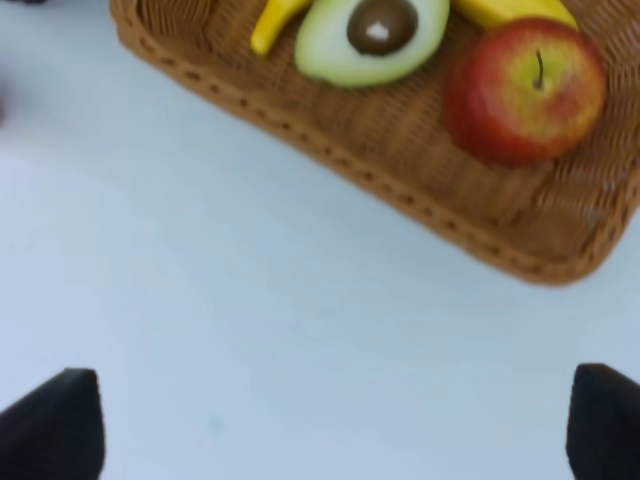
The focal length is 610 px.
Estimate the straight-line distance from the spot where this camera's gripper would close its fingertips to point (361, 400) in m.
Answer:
0.273

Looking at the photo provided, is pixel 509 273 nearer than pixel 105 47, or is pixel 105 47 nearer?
pixel 509 273

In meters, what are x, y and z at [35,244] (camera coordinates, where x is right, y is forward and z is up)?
(-0.173, 0.371, -0.002)

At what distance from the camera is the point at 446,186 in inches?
14.59

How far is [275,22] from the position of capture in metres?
0.364

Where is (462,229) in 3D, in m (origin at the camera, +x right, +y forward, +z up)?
(0.075, 0.327, 0.007)

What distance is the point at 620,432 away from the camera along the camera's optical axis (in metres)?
0.105

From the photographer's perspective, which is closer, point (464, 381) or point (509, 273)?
point (509, 273)

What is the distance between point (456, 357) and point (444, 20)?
8.09 inches

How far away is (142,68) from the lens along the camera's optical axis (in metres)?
0.385

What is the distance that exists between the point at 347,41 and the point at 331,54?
0.012 meters

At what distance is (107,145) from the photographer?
1.245 feet

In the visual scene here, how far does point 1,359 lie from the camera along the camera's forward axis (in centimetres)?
36.4

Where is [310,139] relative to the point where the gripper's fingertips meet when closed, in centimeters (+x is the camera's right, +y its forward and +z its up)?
(-0.9, 20.5, 8.5)

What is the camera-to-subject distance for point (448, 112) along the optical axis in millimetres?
357

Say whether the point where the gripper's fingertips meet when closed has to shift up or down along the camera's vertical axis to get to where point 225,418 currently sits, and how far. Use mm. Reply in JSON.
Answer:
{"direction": "down", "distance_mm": 78}

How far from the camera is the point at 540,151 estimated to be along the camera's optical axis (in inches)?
13.01

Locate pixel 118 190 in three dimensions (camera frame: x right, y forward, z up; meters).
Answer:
(-0.126, 0.378, 0.032)

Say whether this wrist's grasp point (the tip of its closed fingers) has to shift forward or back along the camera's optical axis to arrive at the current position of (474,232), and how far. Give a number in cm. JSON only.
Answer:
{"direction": "forward", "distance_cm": 20.8}

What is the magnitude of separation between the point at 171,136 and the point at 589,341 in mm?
299

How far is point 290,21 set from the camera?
0.374m

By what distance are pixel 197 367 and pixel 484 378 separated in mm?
181

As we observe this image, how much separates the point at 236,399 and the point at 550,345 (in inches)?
8.03

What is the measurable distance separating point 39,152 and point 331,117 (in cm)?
17.9
